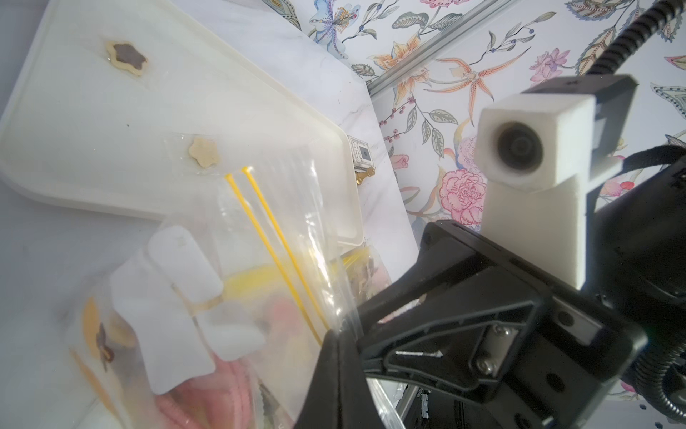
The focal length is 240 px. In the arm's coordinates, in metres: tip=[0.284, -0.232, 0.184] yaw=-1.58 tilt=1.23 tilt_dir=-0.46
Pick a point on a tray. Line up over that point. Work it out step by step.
Tray: pixel (74, 142)
Going straight down, the gripper lands at: (172, 354)
Gap right in the image ≈ -0.108 m
Gap up in the image ≈ 0.125 m
Image right, in the arm's axes = (cos(yaw), sin(yaw)) = (cos(-1.58), sin(-1.58)) = (-0.009, -1.000)
Image up, in the arm's axes = (-sin(yaw), cos(yaw)) = (1.000, -0.009)
Move = gap right × image right + gap up × image up = -0.108 × (-0.009, -1.000) + 0.125 × (1.000, -0.009) = (0.126, 0.107) m
New position = tip + move = (0.284, -0.232) + (0.126, 0.107) = (0.410, -0.125) m
Length of the move = √(0.126² + 0.107²) = 0.165 m
Lined up before moving (within 0.02 m)? 0.165 ≥ 0.02, so no
